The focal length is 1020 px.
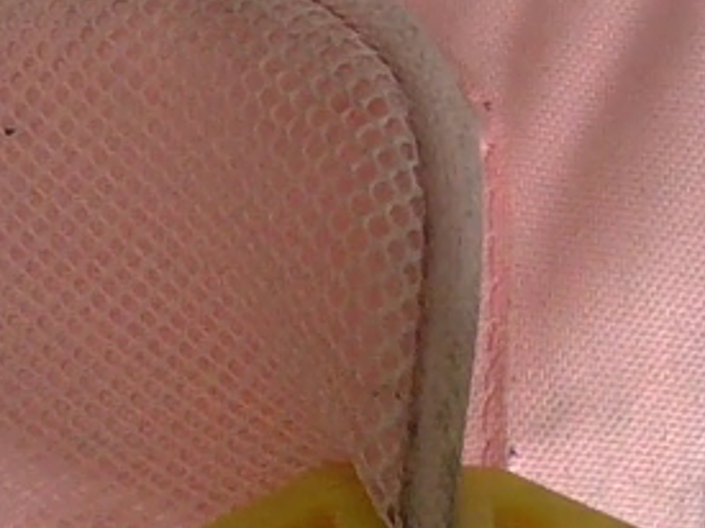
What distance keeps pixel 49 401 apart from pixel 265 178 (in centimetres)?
3.4

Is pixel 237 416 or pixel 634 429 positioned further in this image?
pixel 634 429

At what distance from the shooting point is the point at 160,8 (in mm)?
95

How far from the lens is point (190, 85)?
9.6 centimetres

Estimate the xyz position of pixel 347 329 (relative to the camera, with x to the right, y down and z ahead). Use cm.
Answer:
(0.0, 0.6, 9.0)

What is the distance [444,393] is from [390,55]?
0.095 feet

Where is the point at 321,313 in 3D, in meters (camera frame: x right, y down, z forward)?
(-0.003, 0.004, 0.092)

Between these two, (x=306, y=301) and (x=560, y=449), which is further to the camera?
(x=560, y=449)

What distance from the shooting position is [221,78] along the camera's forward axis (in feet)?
0.309

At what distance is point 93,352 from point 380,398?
34 millimetres

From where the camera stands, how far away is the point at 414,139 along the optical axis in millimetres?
85

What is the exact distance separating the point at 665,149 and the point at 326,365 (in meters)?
0.055

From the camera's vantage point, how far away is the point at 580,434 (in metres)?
0.125

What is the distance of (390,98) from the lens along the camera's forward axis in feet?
0.280

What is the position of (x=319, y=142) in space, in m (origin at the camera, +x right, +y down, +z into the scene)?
(-0.003, -0.011, 0.090)

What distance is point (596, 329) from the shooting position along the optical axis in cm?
12.4

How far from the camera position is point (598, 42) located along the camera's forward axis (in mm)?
125

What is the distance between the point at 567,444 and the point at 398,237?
0.168 feet

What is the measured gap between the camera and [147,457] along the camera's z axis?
107mm

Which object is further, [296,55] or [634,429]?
[634,429]
